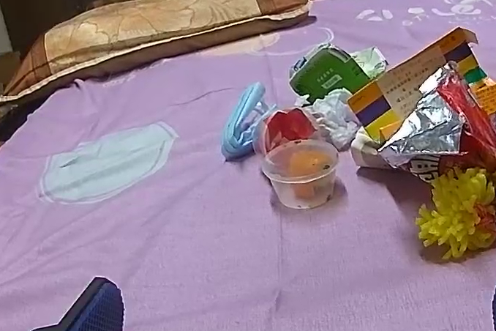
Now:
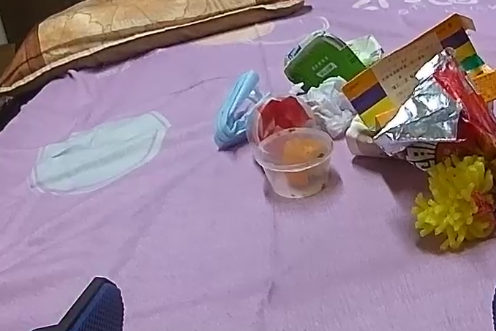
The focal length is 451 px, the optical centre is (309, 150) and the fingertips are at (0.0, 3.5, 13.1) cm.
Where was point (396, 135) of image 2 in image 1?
[400, 147]
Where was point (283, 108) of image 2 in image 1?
[289, 120]
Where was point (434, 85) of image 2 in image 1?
[437, 98]
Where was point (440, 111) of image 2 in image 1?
[443, 125]
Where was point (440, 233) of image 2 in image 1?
[443, 243]
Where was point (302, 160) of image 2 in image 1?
[308, 171]
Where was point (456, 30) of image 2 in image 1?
[459, 43]
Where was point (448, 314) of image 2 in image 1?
[451, 321]
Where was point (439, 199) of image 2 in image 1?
[442, 211]
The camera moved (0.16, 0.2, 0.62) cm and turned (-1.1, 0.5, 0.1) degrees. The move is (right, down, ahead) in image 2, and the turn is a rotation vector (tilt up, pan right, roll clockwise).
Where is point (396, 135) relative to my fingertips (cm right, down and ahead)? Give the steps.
Same point in image 1: (400, 147)
Lens distortion: small
With the camera's turn undone = (400, 147) rotated by (1.1, -0.5, -0.1) degrees = (396, 138)
Disparity in y = 138 - 135 = 3 px, too small to triangulate
Estimated depth ≈ 25.3 cm
Right of the camera = (x - centre x) · depth / focal length = (396 - 309) · 25.3 / 451 = 4.9 cm
Down from the camera = (y - centre y) · depth / focal length = (135 - 150) · 25.3 / 451 = -0.8 cm
From the fingertips = (right, down, depth) - fingertips = (4.9, -0.8, 25.3) - (0.0, 3.5, 13.1) = (4.9, -4.3, 12.2) cm
Between the fingers? no
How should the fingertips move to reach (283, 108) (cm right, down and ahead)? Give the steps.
Same point in image 1: (289, 120)
Lens distortion: small
With the camera's turn undone = (289, 120) rotated by (1.1, -0.5, -0.1) degrees = (285, 111)
Disparity in y = 111 - 108 = 3 px, too small to triangulate
Estimated depth ≈ 35.1 cm
Right of the camera = (x - centre x) · depth / focal length = (283 - 309) · 35.1 / 451 = -2.0 cm
Down from the camera = (y - centre y) · depth / focal length = (108 - 150) · 35.1 / 451 = -3.3 cm
From the fingertips = (right, down, depth) - fingertips = (-2.0, -3.3, 35.1) - (0.0, 3.5, 13.1) = (-2.0, -6.8, 22.0) cm
Between the fingers? no
